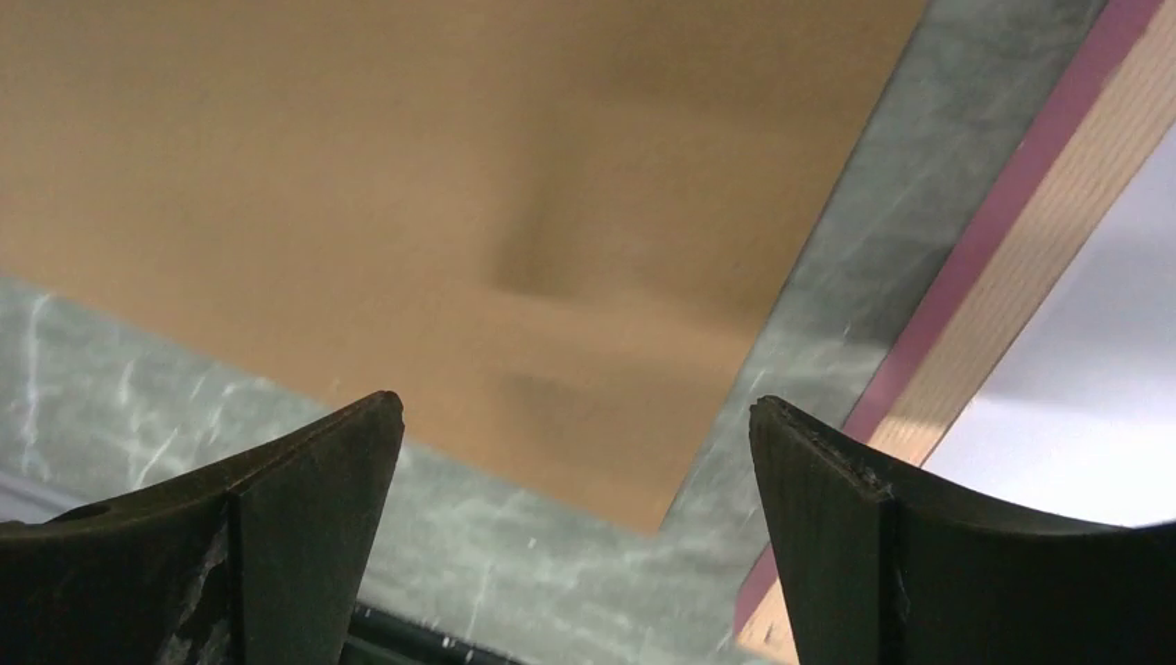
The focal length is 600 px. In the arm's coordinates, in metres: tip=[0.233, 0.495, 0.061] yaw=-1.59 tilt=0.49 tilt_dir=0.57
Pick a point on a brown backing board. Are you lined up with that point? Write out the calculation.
Brown backing board: pixel (1125, 125)
Where the gripper would land: (621, 328)
Gap right in the picture ≈ 0.108 m
Gap up in the picture ≈ 0.066 m
Picture right, in the arm's axes = (cos(yaw), sin(yaw)) = (cos(-1.59), sin(-1.59)) = (-0.019, -1.000)
Picture up, in the arm's axes = (-sin(yaw), cos(yaw)) = (1.000, -0.019)
Move = gap right × picture right + gap up × picture up = 0.108 × (-0.019, -1.000) + 0.066 × (1.000, -0.019) = (0.064, -0.109) m
Goal = tip + move = (0.233, 0.495) + (0.064, -0.109) = (0.297, 0.386) m
Length of the move = √(0.064² + (-0.109)²) = 0.126 m
Lined up (within 0.02 m)? 0.126 ≥ 0.02, so no
